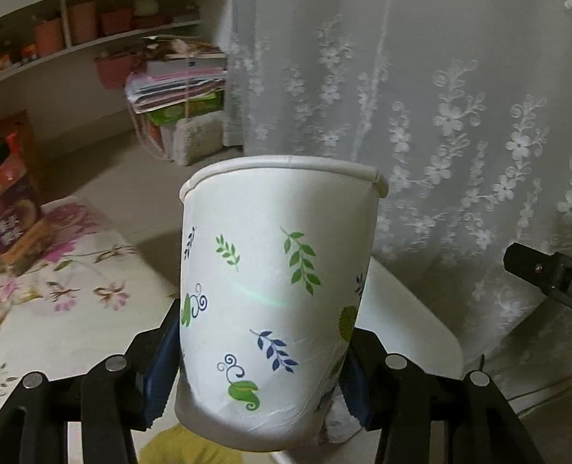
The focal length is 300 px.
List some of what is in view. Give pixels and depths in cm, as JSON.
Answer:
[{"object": "white leaf-printed paper cup", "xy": [277, 299], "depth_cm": 7.3}]

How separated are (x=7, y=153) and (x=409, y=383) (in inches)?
16.33

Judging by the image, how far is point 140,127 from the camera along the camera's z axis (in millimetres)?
1094

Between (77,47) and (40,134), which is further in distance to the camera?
(40,134)

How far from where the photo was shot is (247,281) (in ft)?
0.242

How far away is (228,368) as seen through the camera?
7.2 cm

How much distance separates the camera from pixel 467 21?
0.235 metres

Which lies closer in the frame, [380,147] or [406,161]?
[406,161]

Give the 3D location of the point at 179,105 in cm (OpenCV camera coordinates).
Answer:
(-31.2, -38.3, 79.4)

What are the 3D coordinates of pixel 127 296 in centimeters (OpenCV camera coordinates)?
(-17.3, 7.1, 28.8)

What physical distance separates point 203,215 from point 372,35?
44.5 cm

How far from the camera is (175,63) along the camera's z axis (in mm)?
730

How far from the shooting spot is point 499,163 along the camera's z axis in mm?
349

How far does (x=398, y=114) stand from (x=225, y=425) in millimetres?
404

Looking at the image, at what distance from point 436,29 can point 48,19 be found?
41.71 inches

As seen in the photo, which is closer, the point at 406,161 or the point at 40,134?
the point at 406,161

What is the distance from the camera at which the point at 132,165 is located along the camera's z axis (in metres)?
0.918

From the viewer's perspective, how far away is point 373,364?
80mm
